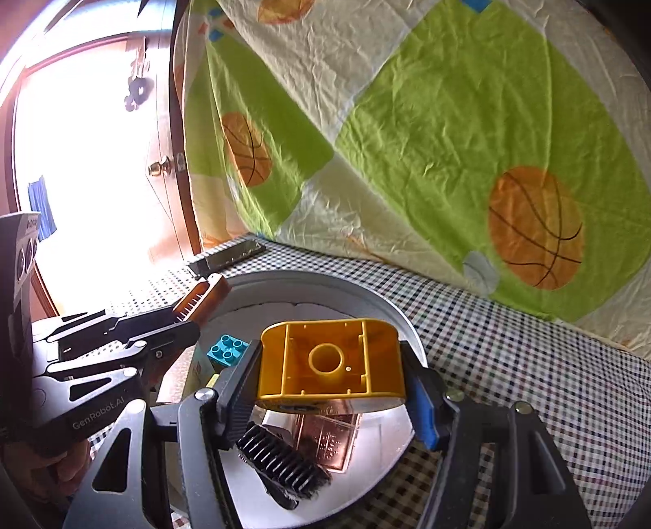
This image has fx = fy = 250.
Is it the surface at <303, 443> or the surface at <417, 192> that's farther from the camera?
(A) the surface at <417, 192>
(B) the surface at <303, 443>
Answer: A
which is deeper the surface at <437, 337> or the surface at <305, 449>
(A) the surface at <305, 449>
(B) the surface at <437, 337>
Answer: B
Work out how far the surface at <440, 287> is from the camera's viewpoint.
(A) 66.5 cm
(B) 10.6 cm
(C) 19.5 cm
(D) 36.0 cm
Answer: D
How far is the surface at <475, 268> from where the picture was taken?
(A) 32.2 cm
(B) 62.1 cm
Answer: A
i need the depth for the surface at <233, 317>
(A) 29.5 cm
(B) 15.6 cm
(C) 56.0 cm
(D) 106.3 cm
Answer: A
What is the direct line distance between the surface at <475, 268> and the surface at <305, 449>?
(A) 32.1 cm
(B) 15.9 cm
Answer: A
